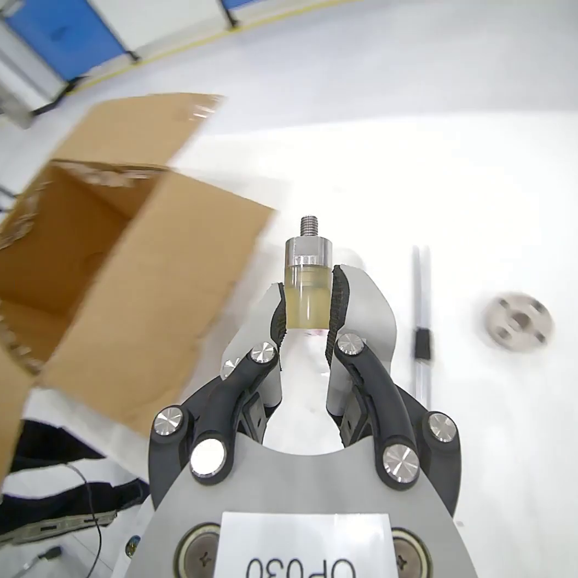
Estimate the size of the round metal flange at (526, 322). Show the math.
True size ≈ 6.2 cm
Edge pixels: (485, 322), (553, 322)
Apparent size = 553 - 485 = 68 px
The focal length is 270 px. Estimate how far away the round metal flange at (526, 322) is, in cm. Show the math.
Depth = focal length · true size / apparent size = 270 · 6.2 / 68 = 24.6 cm
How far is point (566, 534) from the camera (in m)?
0.188
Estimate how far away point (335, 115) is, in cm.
145.3
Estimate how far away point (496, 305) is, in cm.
25.6
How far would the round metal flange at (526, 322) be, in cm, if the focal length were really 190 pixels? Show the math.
Depth = focal length · true size / apparent size = 190 · 6.2 / 68 = 17.3 cm
